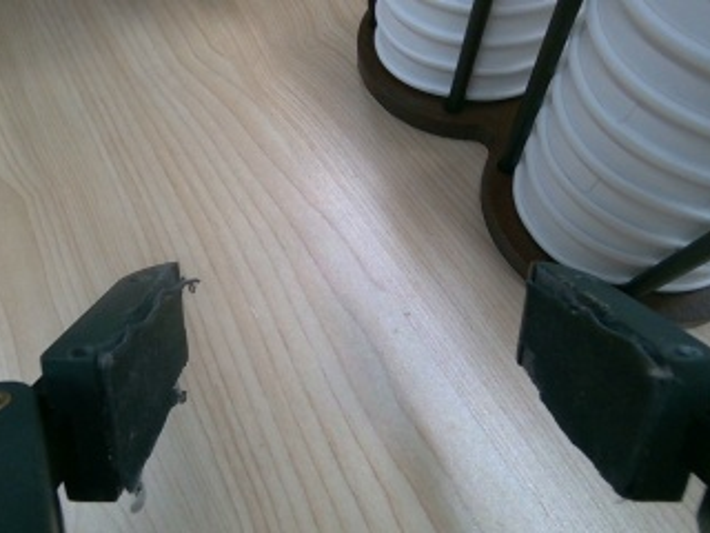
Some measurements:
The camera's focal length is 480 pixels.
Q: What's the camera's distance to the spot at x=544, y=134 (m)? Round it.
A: 0.16 m
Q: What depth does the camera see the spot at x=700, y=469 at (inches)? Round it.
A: 3 in
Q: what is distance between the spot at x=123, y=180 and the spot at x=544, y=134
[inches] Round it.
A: 7 in
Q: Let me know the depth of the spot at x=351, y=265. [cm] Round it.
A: 19 cm
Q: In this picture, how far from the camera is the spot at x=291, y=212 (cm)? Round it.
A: 20 cm
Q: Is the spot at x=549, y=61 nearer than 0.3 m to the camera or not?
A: yes
